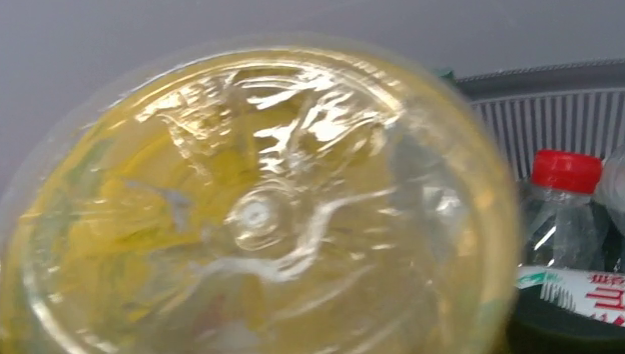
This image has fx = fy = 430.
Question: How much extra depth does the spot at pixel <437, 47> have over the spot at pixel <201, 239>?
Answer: about 25.8 cm

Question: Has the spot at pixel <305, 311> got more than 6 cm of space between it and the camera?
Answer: yes

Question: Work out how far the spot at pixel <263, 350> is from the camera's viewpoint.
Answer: about 9.3 cm

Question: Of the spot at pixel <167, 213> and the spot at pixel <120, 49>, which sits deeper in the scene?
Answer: the spot at pixel <120, 49>

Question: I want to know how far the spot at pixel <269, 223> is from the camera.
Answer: about 10.6 cm

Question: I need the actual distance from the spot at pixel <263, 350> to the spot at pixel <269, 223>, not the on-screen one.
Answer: about 2.9 cm

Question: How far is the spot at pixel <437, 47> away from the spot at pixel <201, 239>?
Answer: about 31.5 cm

